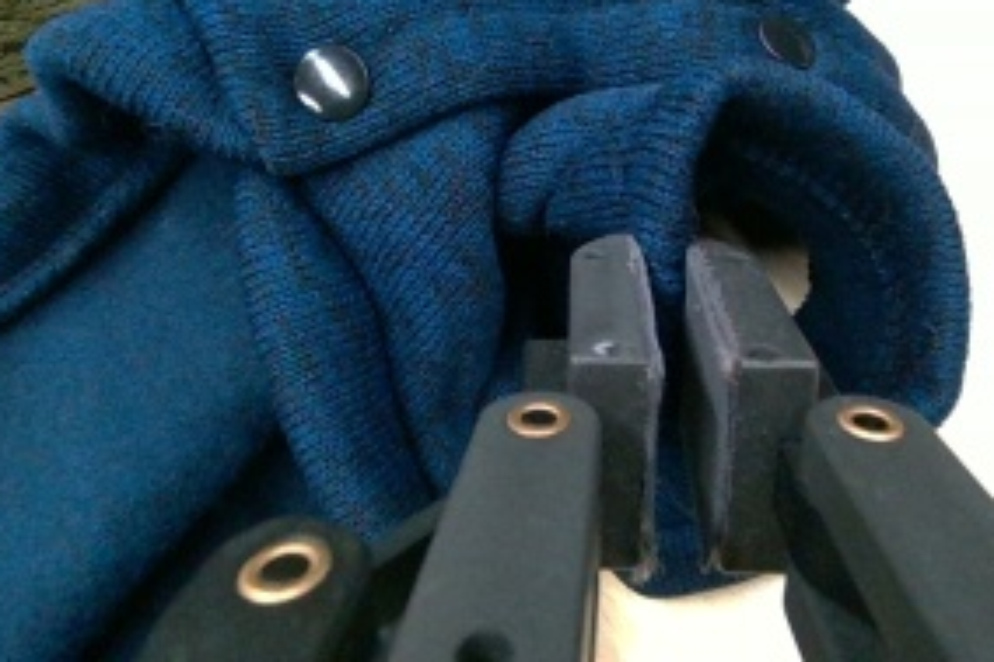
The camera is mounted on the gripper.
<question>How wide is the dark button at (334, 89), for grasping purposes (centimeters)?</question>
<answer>1.2 cm</answer>
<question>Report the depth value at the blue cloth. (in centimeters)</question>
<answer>15.9 cm</answer>
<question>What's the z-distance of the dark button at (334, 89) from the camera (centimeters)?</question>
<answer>12.3 cm</answer>
